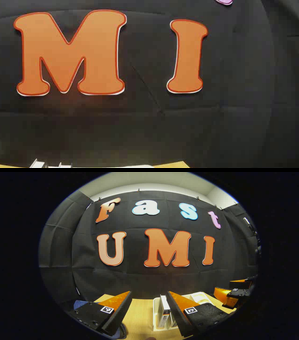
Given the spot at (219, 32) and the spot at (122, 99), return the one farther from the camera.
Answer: The spot at (219, 32)
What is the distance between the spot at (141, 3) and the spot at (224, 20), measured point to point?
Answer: About 37.3 centimetres
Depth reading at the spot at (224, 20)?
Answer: About 64.1 centimetres
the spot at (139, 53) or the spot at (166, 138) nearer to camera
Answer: The spot at (139, 53)
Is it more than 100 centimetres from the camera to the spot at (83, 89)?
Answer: No
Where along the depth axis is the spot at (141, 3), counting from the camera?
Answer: About 51.7 centimetres
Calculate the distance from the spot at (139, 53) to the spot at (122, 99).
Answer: About 17.8 centimetres
